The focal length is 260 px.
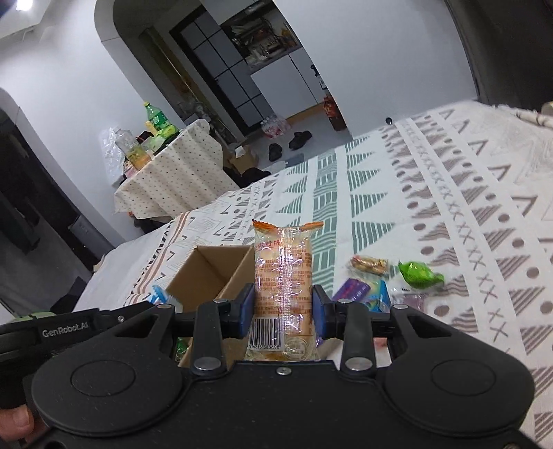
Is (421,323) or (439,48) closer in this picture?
(421,323)

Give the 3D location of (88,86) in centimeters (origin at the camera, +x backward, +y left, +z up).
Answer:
(-130.7, 148.1, 107.0)

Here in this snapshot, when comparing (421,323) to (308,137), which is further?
(308,137)

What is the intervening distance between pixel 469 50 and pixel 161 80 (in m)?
3.327

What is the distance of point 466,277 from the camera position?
236 millimetres

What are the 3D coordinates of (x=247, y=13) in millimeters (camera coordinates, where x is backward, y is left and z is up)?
(-2072, 390, 2334)

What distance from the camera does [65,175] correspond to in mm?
1310

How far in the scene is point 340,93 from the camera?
1356 mm

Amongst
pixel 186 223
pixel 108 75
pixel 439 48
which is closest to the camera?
pixel 186 223

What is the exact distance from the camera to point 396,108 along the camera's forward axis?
4.409ft

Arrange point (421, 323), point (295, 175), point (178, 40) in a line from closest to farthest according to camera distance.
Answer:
point (421, 323)
point (295, 175)
point (178, 40)

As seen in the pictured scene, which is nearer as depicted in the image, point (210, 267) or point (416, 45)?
point (210, 267)

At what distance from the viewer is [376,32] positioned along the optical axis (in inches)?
41.24

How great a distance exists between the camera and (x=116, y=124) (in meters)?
1.622

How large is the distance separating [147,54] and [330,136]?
107.54 inches

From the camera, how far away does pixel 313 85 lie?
239.9 centimetres

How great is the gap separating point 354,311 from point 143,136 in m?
1.960

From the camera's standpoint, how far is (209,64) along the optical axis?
2796 mm

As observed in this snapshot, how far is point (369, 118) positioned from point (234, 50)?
89.42 inches

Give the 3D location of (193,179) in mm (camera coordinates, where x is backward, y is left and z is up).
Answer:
(-1019, 377, 202)

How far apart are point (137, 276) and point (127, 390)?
90.1 centimetres

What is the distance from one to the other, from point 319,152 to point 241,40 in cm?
198.8

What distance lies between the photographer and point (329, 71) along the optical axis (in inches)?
50.05
